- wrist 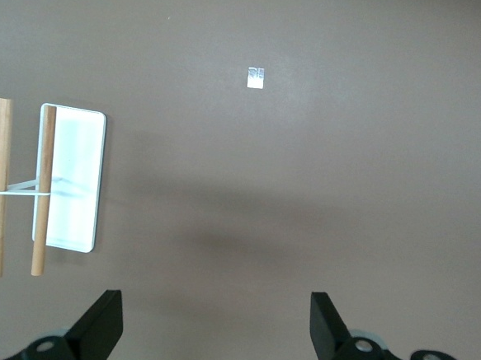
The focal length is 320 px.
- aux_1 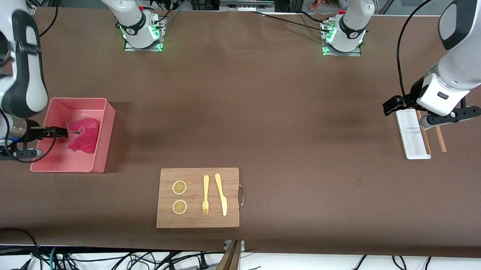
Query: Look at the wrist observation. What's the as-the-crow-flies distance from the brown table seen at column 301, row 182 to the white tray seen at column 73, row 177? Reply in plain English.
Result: Somewhere around 0.372m.
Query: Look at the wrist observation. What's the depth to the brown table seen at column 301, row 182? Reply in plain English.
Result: It's roughly 0.511m from the lens.
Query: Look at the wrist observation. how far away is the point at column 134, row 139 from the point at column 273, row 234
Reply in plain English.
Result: It comes to 0.274m.
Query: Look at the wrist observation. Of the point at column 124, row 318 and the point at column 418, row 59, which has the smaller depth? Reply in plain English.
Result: Looks like the point at column 418, row 59.
